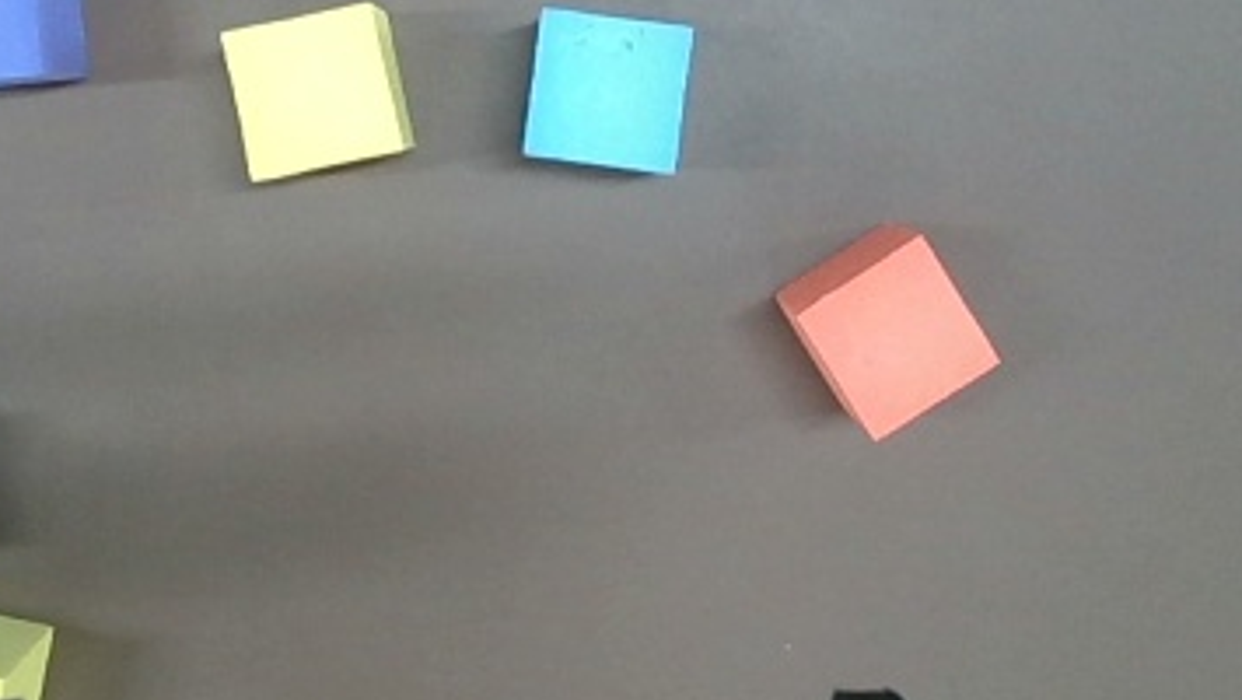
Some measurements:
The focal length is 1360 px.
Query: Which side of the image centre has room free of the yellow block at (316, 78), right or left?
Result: right
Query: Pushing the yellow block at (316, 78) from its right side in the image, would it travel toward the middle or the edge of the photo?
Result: the edge
